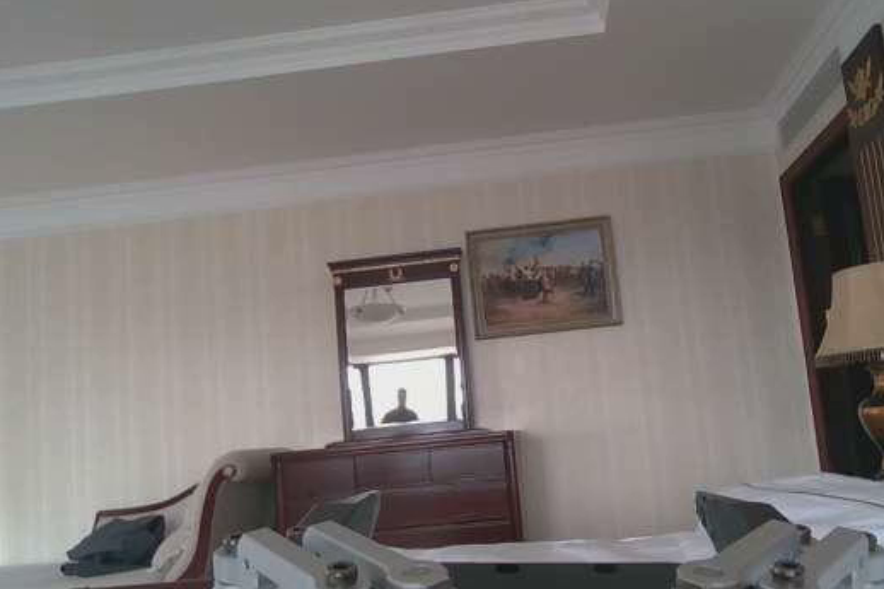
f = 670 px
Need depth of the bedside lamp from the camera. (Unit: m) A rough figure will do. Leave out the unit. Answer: 2.2
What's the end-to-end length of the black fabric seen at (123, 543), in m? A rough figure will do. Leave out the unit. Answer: 0.4
